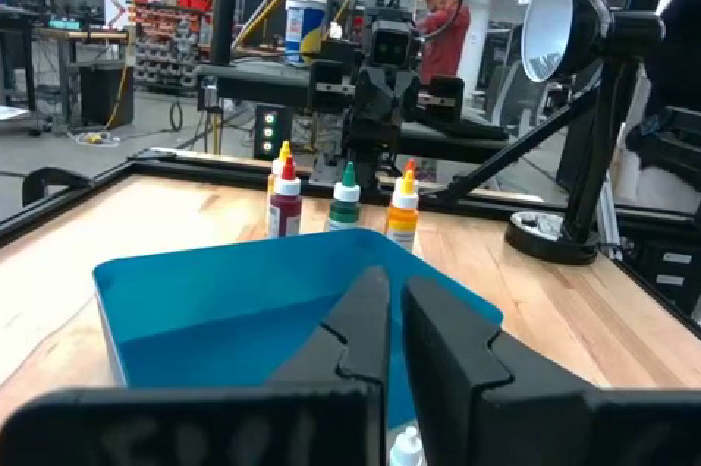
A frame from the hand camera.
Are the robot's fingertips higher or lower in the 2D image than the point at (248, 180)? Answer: The robot's fingertips are lower in the 2D image.
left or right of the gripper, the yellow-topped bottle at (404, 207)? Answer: In the photo, the yellow-topped bottle at (404, 207) is found to the right of the gripper.
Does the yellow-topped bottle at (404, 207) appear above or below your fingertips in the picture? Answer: The yellow-topped bottle at (404, 207) appears above the fingertips in the picture.
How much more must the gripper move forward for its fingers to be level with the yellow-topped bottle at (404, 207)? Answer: In the pointing direction, the distance still to close between the jaws and the yellow-topped bottle at (404, 207) is 14.3 inches.
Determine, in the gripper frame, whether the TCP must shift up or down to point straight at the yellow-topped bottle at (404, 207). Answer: In the gripper's frame, the vertical direction toward the yellow-topped bottle at (404, 207) is down.
